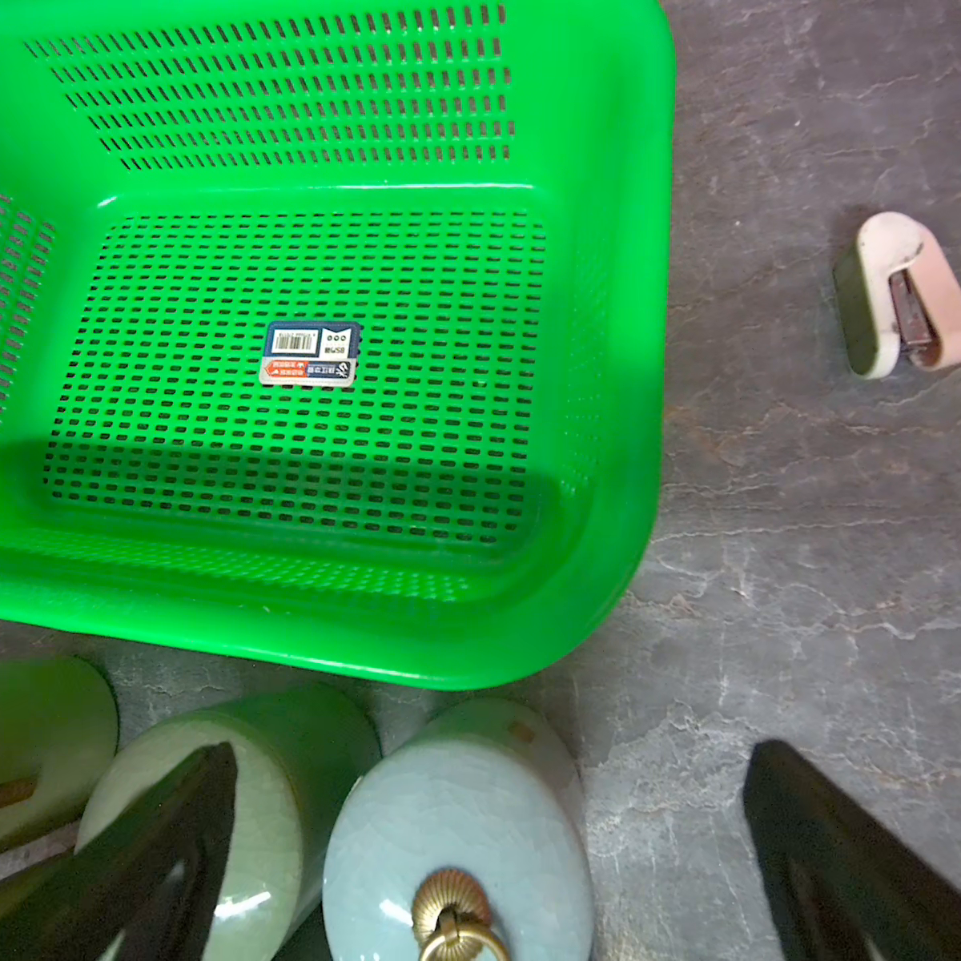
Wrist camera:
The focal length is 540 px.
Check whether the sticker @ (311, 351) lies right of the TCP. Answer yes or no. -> No.
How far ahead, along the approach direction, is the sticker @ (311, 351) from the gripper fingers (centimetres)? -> Roughly 23.0 cm.
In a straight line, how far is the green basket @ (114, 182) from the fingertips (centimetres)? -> About 39.6 cm straight-line.
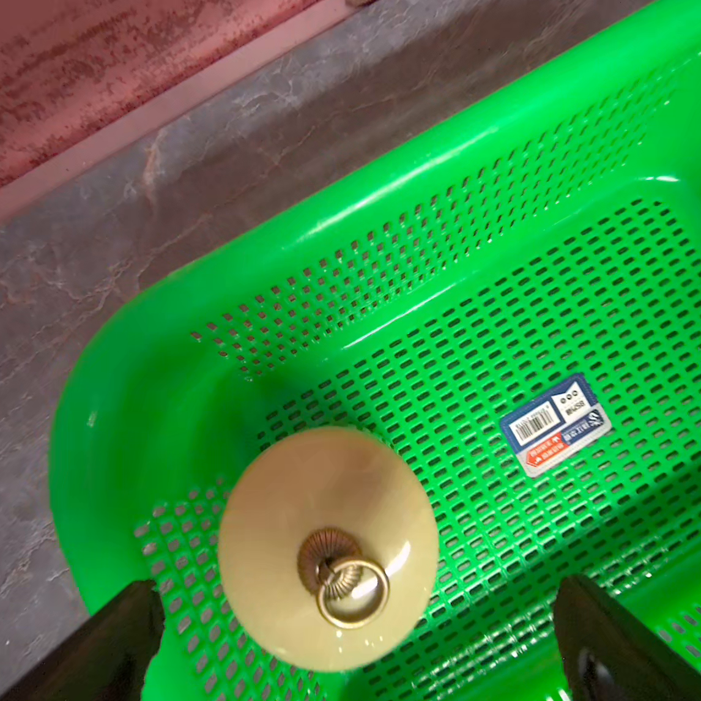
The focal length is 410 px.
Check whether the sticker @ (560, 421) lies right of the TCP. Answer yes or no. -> Yes.
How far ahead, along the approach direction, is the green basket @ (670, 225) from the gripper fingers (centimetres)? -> Roughly 19.2 cm.
